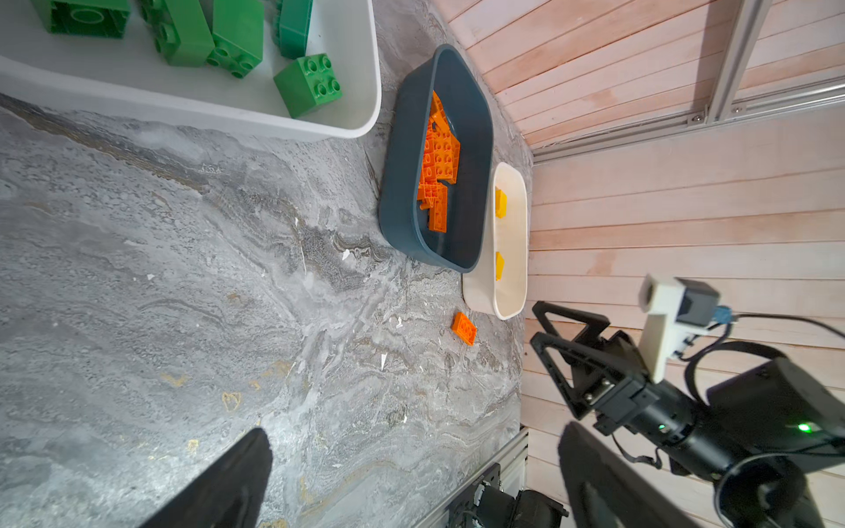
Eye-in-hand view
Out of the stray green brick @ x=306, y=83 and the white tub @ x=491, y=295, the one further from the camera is the white tub.
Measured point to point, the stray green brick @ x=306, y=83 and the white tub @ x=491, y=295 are 36.1 cm apart.
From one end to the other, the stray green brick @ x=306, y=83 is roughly 4.7 cm.
